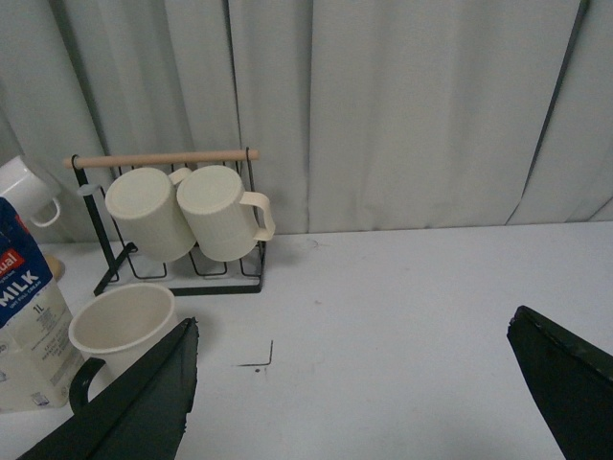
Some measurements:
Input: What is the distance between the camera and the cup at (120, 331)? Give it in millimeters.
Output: roughly 404 mm
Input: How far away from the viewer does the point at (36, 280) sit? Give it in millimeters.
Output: roughly 339 mm
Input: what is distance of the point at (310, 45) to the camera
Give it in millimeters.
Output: roughly 472 mm
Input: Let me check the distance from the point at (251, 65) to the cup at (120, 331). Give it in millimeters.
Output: roughly 346 mm
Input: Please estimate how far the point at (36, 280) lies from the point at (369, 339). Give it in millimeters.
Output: roughly 340 mm
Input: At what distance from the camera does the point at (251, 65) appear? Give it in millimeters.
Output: roughly 472 mm
